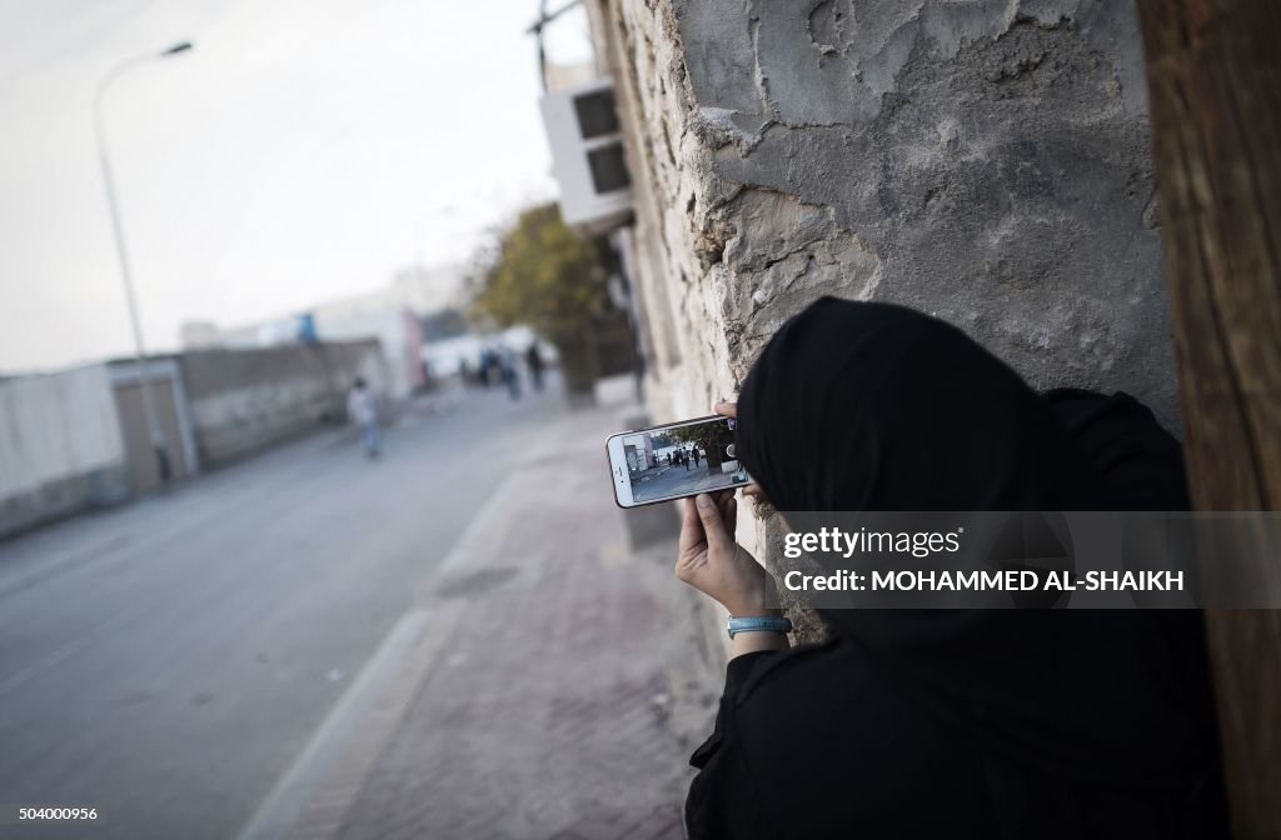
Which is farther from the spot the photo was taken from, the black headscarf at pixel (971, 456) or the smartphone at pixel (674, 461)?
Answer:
smartphone
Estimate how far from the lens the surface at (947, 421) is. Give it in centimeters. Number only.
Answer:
90.1
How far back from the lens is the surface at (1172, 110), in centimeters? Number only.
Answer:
90.3
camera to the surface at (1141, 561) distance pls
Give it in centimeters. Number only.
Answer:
92.5
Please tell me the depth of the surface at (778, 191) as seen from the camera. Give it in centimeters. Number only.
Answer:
108.0
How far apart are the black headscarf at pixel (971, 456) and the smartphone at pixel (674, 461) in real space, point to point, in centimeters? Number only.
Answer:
28.9
